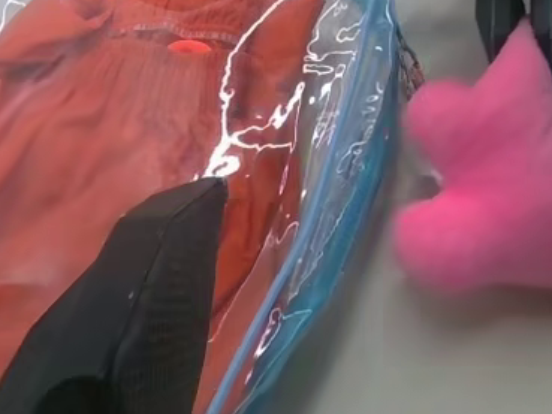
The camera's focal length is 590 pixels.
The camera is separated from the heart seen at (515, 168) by 7.3in.
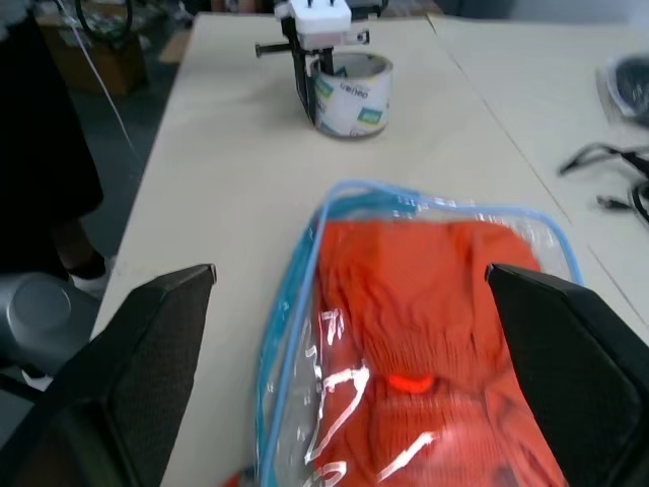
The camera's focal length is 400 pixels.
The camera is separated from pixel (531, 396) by 3.2in.
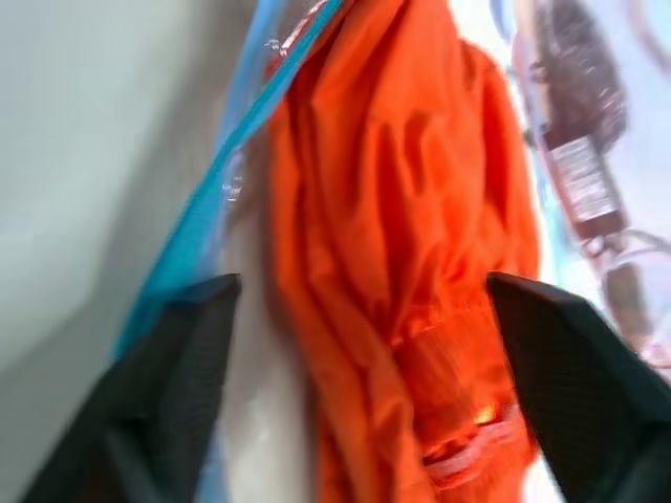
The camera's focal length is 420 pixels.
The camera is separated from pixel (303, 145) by 4.2in.
